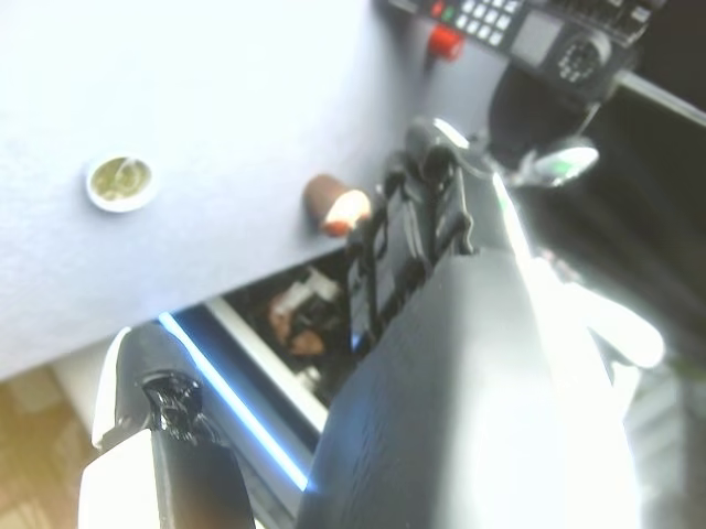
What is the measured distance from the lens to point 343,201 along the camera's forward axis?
32.1 cm
